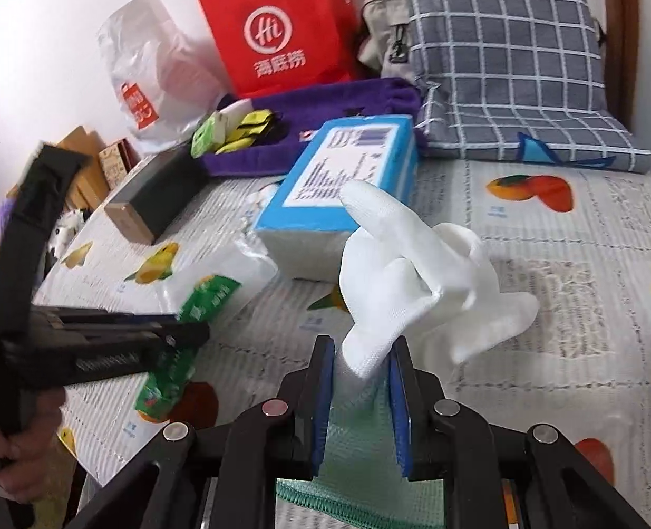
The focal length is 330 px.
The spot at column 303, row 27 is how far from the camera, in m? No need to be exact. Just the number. 0.41
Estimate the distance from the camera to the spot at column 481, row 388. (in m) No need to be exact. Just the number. 0.15
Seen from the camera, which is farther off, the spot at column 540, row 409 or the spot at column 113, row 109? spot at column 113, row 109
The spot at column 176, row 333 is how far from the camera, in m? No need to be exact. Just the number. 0.19
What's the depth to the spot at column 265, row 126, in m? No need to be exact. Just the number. 0.43
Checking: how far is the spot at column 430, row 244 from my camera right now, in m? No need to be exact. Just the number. 0.13
